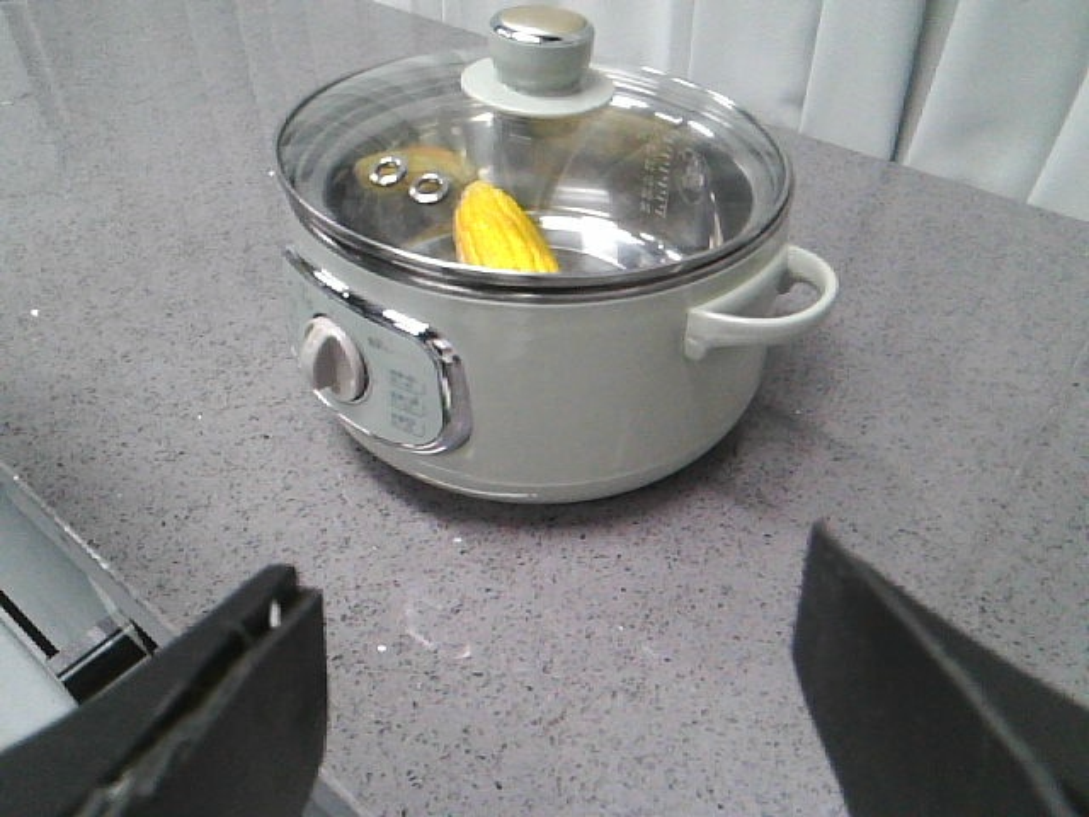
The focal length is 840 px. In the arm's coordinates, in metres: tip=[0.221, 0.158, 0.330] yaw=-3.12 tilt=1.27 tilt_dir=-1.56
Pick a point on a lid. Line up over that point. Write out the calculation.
Lid: pixel (376, 188)
Where the gripper would land: below the image
Error right in the image ≈ -0.087 m
Error up in the image ≈ 0.333 m
Image right, in the arm's axes = (cos(yaw), sin(yaw)) = (cos(-3.12), sin(-3.12)) = (-1.000, -0.022)
Image up, in the arm's axes = (-sin(yaw), cos(yaw)) = (0.022, -1.000)
Move = error right × image right + error up × image up = -0.087 × (-1.000, -0.022) + 0.333 × (0.022, -1.000) = (0.094, -0.331) m
New position = tip + move = (0.221, 0.158) + (0.094, -0.331) = (0.315, -0.173) m
Length of the move = √(0.094² + (-0.331)²) = 0.344 m
Lined up to begin with (within 0.02 m)? 0.344 ≥ 0.02, so no
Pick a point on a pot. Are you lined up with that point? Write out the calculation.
Pot: pixel (581, 382)
Where the gripper would land: below the image
Error right in the image ≈ 0.013 m
Error up in the image ≈ 0.197 m
Image right, in the arm's axes = (cos(yaw), sin(yaw)) = (cos(-3.12), sin(-3.12)) = (-1.000, -0.022)
Image up, in the arm's axes = (-sin(yaw), cos(yaw)) = (0.022, -1.000)
Move = error right × image right + error up × image up = 0.013 × (-1.000, -0.022) + 0.197 × (0.022, -1.000) = (-0.009, -0.197) m
New position = tip + move = (0.221, 0.158) + (-0.009, -0.197) = (0.212, -0.039) m
Length of the move = √((-0.009)² + (-0.197)²) = 0.197 m
Lined up (within 0.02 m)? 0.197 ≥ 0.02, so no
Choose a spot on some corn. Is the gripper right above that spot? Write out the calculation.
Corn: pixel (497, 237)
Where the gripper would land: below the image
Error right in the image ≈ -0.024 m
Error up in the image ≈ 0.314 m
Image right, in the arm's axes = (cos(yaw), sin(yaw)) = (cos(-3.12), sin(-3.12)) = (-1.000, -0.022)
Image up, in the arm's axes = (-sin(yaw), cos(yaw)) = (0.022, -1.000)
Move = error right × image right + error up × image up = -0.024 × (-1.000, -0.022) + 0.314 × (0.022, -1.000) = (0.031, -0.313) m
New position = tip + move = (0.221, 0.158) + (0.031, -0.313) = (0.252, -0.155) m
Length of the move = √(0.031² + (-0.313)²) = 0.315 m
Lined up (within 0.02 m)? 0.315 ≥ 0.02, so no
